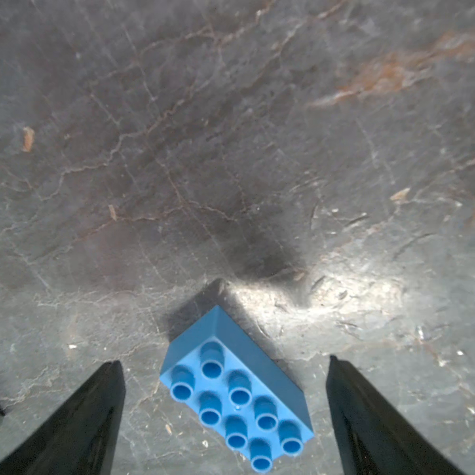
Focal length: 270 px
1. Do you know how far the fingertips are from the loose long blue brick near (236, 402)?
0.6 inches
